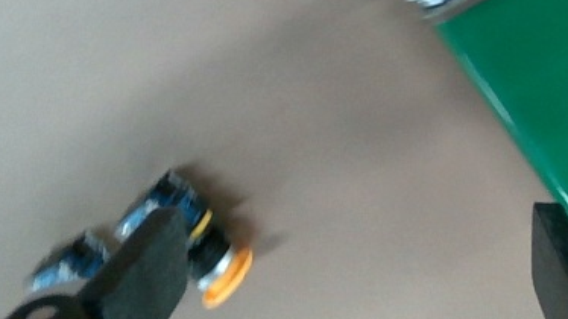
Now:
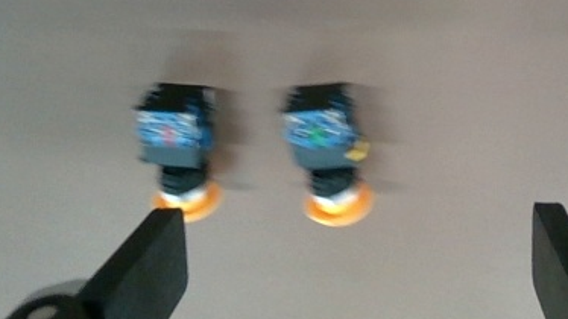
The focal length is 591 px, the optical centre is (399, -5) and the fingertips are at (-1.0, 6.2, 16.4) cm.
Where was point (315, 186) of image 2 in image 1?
[189, 273]
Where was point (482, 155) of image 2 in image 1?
[318, 172]
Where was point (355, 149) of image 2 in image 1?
[199, 224]
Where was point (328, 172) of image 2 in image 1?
[196, 253]
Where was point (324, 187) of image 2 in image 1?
[197, 269]
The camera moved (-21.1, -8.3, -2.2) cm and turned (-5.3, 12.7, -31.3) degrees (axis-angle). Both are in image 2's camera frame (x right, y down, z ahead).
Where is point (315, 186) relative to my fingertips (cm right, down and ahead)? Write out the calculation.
Match in image 1: (189, 273)
Lens distortion: small
Without the rotation = (189, 273) rotated by (5.3, -12.7, 31.3) degrees = (-77, 44)
Parallax in x = -77 − 315 = -392 px
Pixels from centre = -77 − 399 = -476 px
Depth = (focal length × move right − pixels from centre × move ahead) / parallax = (591 × (-21.1) − (-476) × (-2.2)) / (-392) = (-12470.1 − 1047.2) / (-392) = -13517.3 / (-392) = 34.5 cm
Right of the camera = (x − centre x) × depth / focal length = (315 − 399) × 34.5 / 591 = -4.9 cm
Down from the camera = (y − centre y) × depth / focal length = (186 − (-5)) × 34.5 / 591 = 11.1 cm
Offset = (right, down, depth) − fingertips = (-4.9, 11.1, 34.5) − (-1.0, 6.2, 16.4) = (-3.9, 4.9, 18.1) cm
Between the fingers? no
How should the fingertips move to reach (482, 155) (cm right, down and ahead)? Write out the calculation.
Match in image 1: (318, 172)
Lens distortion: small
Without the rotation = (318, 172) rotated by (5.3, -12.7, 31.3) degrees = (115, 20)
Parallax in x = 115 − 482 = -367 px
Pixels from centre = 115 − 399 = -284 px
Depth = (focal length × move right − pixels from centre × move ahead) / parallax = (591 × (-21.1) − (-284) × (-2.2)) / (-367) = (-12470.1 − 624.8) / (-367) = -13094.9 / (-367) = 35.7 cm
Right of the camera = (x − centre x) × depth / focal length = (482 − 399) × 35.7 / 591 = 5.0 cm
Down from the camera = (y − centre y) × depth / focal length = (155 − (-5)) × 35.7 / 591 = 9.7 cm
Offset = (right, down, depth) − fingertips = (5.0, 9.7, 35.7) − (-1.0, 6.2, 16.4) = (6.0, 3.5, 19.3) cm
Between the fingers? no
